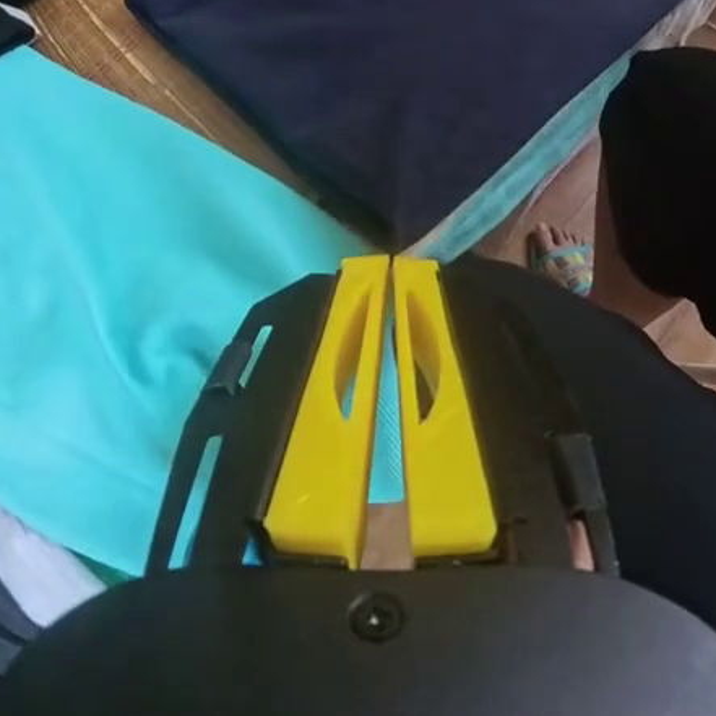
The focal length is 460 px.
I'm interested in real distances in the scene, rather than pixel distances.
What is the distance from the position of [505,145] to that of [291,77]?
0.117 meters

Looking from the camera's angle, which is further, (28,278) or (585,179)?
(585,179)

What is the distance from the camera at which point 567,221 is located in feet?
2.425

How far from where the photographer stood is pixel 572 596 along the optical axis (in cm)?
5.2

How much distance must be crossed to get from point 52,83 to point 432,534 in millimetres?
320

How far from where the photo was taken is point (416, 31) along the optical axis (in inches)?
7.84

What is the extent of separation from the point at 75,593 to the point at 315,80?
0.262 meters

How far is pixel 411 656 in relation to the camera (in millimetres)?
50

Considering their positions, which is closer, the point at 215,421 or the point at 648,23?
the point at 215,421

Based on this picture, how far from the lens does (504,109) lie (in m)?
0.191

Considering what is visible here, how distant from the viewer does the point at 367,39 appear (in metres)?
0.203

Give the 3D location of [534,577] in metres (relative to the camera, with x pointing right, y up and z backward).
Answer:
(0.022, -0.029, -0.055)

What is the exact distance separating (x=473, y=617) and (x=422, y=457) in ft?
0.097

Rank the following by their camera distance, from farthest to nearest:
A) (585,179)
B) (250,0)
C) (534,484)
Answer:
(585,179)
(250,0)
(534,484)

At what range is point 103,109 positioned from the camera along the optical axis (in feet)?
0.703

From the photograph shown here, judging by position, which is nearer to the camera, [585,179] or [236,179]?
[236,179]

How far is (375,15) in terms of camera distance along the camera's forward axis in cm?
20.3

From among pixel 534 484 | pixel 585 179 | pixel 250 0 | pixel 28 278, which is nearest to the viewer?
pixel 534 484

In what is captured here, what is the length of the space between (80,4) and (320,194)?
288 mm

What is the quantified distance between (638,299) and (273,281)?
0.377m

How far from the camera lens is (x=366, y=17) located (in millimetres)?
204

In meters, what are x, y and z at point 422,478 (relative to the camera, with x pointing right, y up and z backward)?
(0.010, -0.020, -0.074)

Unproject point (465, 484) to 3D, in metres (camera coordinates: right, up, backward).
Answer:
(0.017, -0.021, -0.073)
